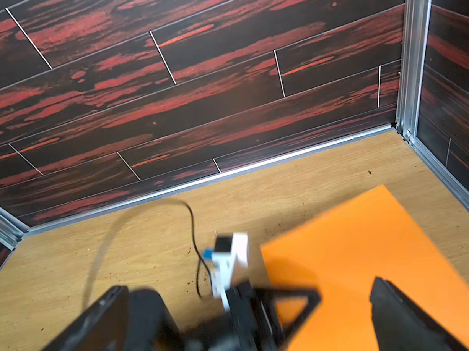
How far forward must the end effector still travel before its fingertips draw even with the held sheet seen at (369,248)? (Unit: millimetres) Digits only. 186
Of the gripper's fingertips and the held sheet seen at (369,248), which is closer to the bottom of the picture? the gripper's fingertips
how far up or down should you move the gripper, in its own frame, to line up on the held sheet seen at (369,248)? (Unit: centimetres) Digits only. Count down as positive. 16.9
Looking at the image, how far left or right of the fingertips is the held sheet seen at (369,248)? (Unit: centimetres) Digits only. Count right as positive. 16.2
